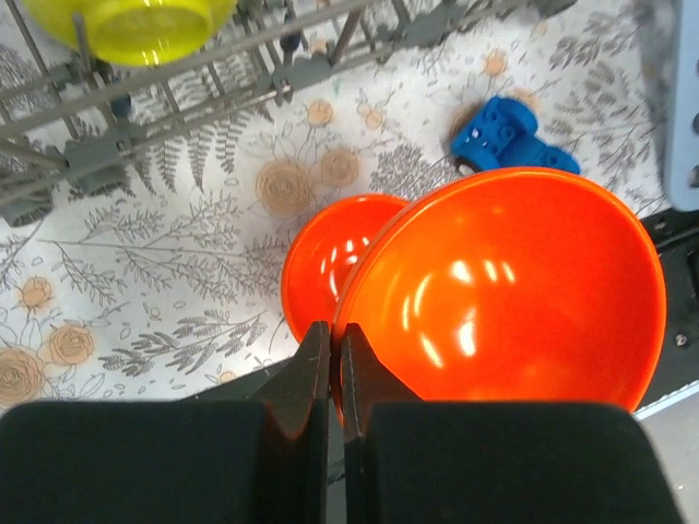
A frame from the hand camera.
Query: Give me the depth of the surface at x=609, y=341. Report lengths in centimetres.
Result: 16.9 centimetres
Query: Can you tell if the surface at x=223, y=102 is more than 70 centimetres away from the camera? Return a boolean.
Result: False
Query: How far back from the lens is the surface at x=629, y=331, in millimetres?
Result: 164 millimetres
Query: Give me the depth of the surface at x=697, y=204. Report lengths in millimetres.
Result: 391 millimetres
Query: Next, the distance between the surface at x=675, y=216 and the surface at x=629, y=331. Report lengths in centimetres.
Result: 29.9 centimetres
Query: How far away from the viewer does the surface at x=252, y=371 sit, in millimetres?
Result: 329 millimetres
